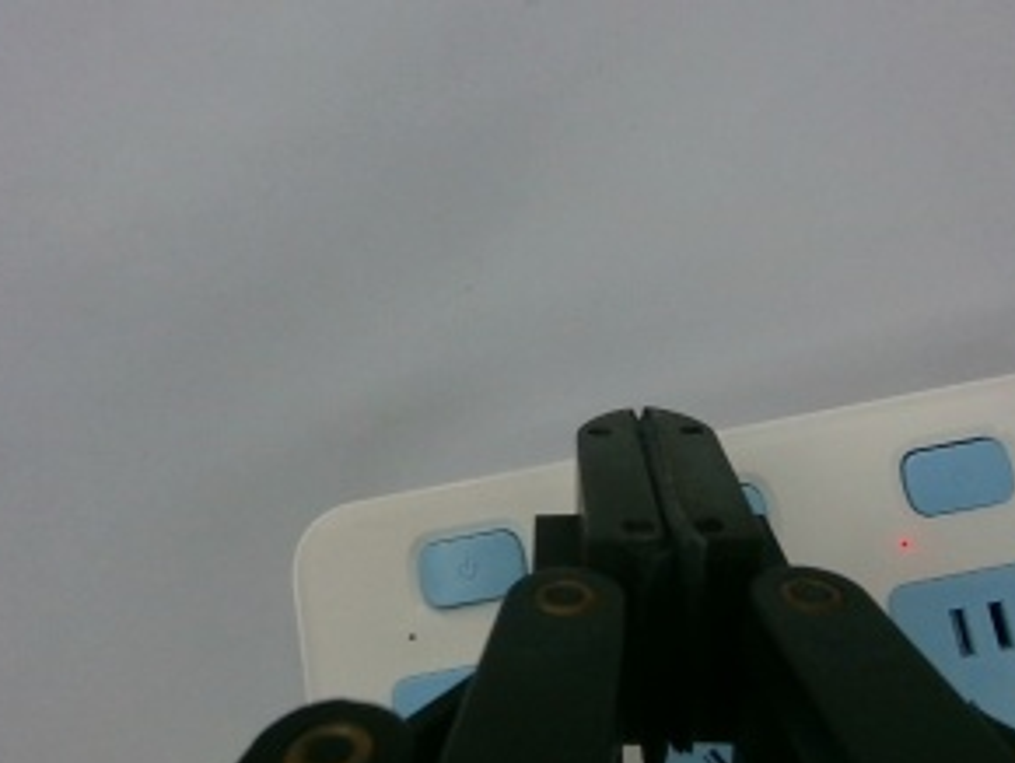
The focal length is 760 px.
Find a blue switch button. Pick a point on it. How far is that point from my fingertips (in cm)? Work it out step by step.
Where the fingertips would meet: at (642, 470), depth ~ 11.4 cm
Blue switch button: at (957, 474), depth ~ 12.7 cm
Ahead = object depth - fingertip depth = 12.7 - 11.4 = 1.3 cm
Right of the fingertips ~ 5.4 cm
Down from the fingertips ~ 0.2 cm
Straight-line distance = sqrt(ahead**2 + right**2 + down**2) = sqrt(1.3**2 + 5.4**2 + 0.2**2) = 5.6 cm
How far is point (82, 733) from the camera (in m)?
0.159
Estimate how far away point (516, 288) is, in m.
0.171
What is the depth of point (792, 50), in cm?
17.7
